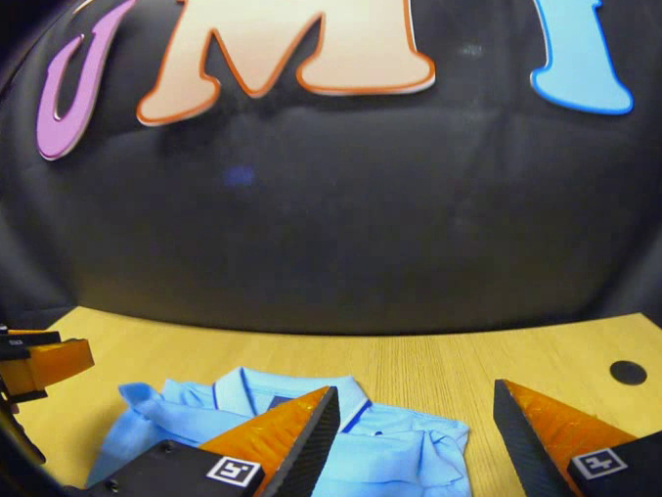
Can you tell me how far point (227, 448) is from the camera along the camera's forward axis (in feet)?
0.268

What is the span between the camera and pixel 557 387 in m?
0.226

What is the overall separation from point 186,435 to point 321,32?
1.560ft

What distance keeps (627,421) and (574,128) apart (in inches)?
15.27

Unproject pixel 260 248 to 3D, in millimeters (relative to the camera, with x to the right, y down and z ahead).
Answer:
(-85, 0, 370)

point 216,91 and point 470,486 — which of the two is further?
point 216,91

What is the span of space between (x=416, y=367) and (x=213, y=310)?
0.927 ft

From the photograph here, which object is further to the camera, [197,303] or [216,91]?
[197,303]

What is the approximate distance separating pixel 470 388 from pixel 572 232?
26.4 centimetres

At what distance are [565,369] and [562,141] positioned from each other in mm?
312

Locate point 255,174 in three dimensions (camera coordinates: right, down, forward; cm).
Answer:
(-8.8, -9.2, 33.9)

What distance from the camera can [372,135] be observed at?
312 millimetres

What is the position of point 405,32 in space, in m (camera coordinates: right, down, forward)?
(0.060, -0.277, 0.268)

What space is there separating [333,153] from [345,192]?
0.050 metres

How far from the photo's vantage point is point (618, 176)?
0.918ft

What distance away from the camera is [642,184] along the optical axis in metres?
0.276

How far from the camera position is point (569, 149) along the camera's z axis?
0.925 ft

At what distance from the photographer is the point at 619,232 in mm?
307

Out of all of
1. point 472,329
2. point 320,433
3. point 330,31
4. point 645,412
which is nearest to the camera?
point 320,433

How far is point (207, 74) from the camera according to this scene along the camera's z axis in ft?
0.980

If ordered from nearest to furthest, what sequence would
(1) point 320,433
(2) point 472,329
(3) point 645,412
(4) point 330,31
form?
1. (1) point 320,433
2. (3) point 645,412
3. (4) point 330,31
4. (2) point 472,329

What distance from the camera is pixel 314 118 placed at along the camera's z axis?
31.2 centimetres
